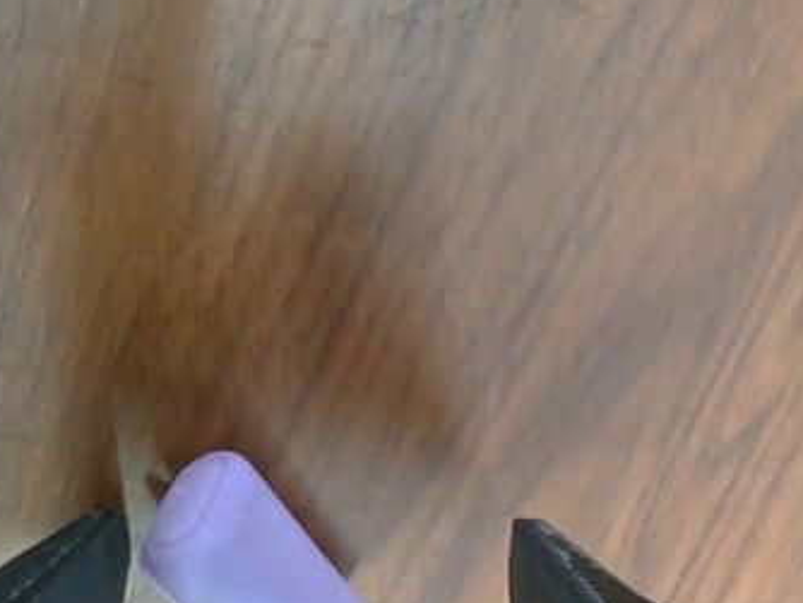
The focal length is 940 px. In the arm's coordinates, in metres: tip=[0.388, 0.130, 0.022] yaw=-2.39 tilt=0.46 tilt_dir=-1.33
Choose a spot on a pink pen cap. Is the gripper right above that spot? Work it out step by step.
Pink pen cap: pixel (229, 553)
Spot straight below the gripper: (312, 546)
Gap right in the image ≈ -0.014 m
Gap up in the image ≈ 0.004 m
Image right, in the arm's axes = (cos(yaw), sin(yaw)) = (cos(-2.39), sin(-2.39)) = (-0.731, -0.683)
Image up, in the arm's axes = (-sin(yaw), cos(yaw)) = (0.683, -0.731)
Move = gap right · image right + gap up · image up = -0.014 · (-0.731, -0.683) + 0.004 · (0.683, -0.731) = (0.013, 0.007) m
Target = tip + move = (0.388, 0.130) + (0.013, 0.007) = (0.401, 0.137) m
Length of the move = √(0.013² + 0.007²) = 0.015 m
Lined up (within 0.02 m)? 0.015 < 0.02, so yes
